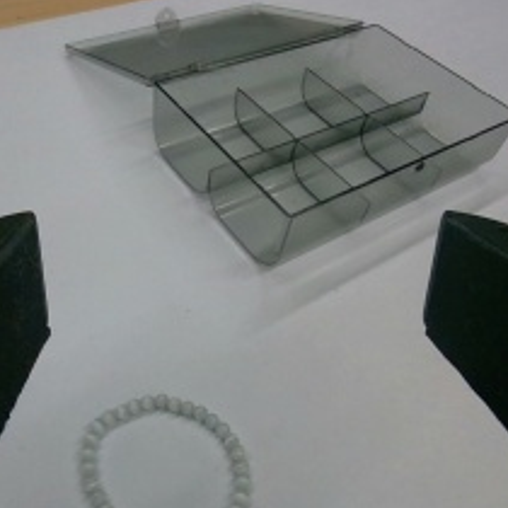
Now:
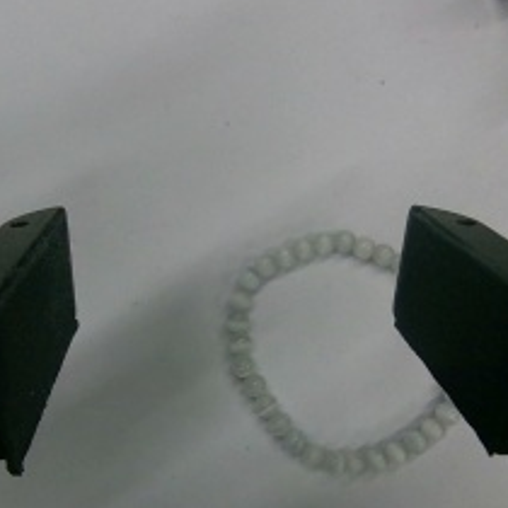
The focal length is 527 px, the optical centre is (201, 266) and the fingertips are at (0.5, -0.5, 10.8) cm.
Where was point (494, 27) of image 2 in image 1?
[255, 278]
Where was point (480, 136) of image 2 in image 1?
[250, 336]
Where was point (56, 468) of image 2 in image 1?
out of view
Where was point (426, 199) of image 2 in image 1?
[217, 373]
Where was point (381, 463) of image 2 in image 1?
out of view
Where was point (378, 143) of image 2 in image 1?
[184, 342]
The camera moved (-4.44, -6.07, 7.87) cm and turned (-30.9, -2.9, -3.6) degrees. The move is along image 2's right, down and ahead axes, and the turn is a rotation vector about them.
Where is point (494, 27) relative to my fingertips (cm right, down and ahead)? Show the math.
Match in image 1: (255, 278)
Lens distortion: small
Corrected for the turn = (255, 278) rotated by (30.9, 2.9, 3.6) degrees = (302, -29)
Shift in x = 302 - 494 = -192 px
Pixels from centre = 302 - 201 = 101 px
Depth = (focal length × move right - pixels from centre × move ahead) / shift = (527 × (-4.44) - 101 × 7.87) / (-192) = (-2339.88 - 794.87) / (-192) = -3134.75 / (-192) = 16.3 cm
Right of the camera = (x - centre x) × depth / focal length = (494 - 201) × 16.3 / 527 = 9.1 cm
Down from the camera = (y - centre y) × depth / focal length = (27 - 266) × 16.3 / 527 = -7.4 cm
From the fingertips = (right, down, depth) - fingertips = (9.1, -7.4, 16.3) - (0.5, -0.5, 10.8) = (8.6, -6.9, 5.5) cm
Between the fingers? no
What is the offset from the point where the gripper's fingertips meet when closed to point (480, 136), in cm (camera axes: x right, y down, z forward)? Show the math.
Match in image 1: (250, 336)
Lens distortion: small
Corrected for the turn = (250, 336) rotated by (30.9, 2.9, 3.6) degrees = (287, 43)
Shift in x = 287 - 480 = -193 px
Pixels from centre = 287 - 201 = 86 px
Depth = (focal length × move right - pixels from centre × move ahead) / shift = (527 × (-4.44) - 86 × 7.87) / (-193) = (-2339.88 - 676.82) / (-193) = -3016.7 / (-193) = 15.6 cm
Right of the camera = (x - centre x) × depth / focal length = (480 - 201) × 15.6 / 527 = 8.3 cm
Down from the camera = (y - centre y) × depth / focal length = (136 - 266) × 15.6 / 527 = -3.8 cm
From the fingertips = (right, down, depth) - fingertips = (8.3, -3.8, 15.6) - (0.5, -0.5, 10.8) = (7.8, -3.3, 4.8) cm
Between the fingers? no
